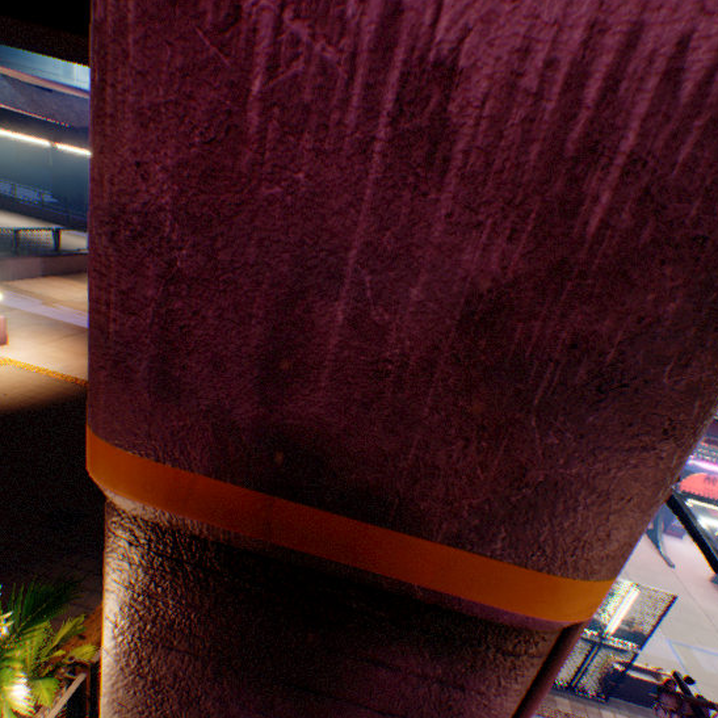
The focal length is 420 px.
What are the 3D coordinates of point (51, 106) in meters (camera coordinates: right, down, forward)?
(-9.30, -7.61, 13.44)

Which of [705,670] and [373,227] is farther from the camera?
[705,670]

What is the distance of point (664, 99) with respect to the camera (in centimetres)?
156

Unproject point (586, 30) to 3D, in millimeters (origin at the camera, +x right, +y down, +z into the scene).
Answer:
(807, -1157, 1542)

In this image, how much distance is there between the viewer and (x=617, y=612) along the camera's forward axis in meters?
12.1

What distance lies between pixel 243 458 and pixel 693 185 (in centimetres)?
233

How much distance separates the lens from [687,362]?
181 cm

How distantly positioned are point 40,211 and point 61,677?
40.5 metres

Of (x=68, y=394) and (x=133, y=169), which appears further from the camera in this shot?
(x=68, y=394)

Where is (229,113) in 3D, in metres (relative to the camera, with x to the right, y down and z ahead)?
(-0.53, -0.99, 1.79)

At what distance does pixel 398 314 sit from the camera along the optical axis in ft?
6.28

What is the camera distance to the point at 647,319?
5.80ft

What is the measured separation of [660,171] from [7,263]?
24.4m

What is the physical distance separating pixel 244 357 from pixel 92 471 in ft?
4.40

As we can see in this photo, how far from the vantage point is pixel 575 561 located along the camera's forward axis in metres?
2.16

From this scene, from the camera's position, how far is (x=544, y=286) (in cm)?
179

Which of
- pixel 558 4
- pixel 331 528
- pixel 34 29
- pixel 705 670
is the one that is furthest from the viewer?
pixel 705 670

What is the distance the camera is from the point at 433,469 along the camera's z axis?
2.10 meters

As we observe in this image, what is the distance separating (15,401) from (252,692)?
1155cm

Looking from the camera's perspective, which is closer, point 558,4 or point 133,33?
point 558,4

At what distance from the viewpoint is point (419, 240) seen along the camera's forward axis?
1814mm

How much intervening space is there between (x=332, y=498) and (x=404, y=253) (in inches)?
51.7

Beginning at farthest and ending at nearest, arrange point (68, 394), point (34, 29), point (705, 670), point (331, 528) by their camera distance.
point (705, 670) → point (68, 394) → point (34, 29) → point (331, 528)
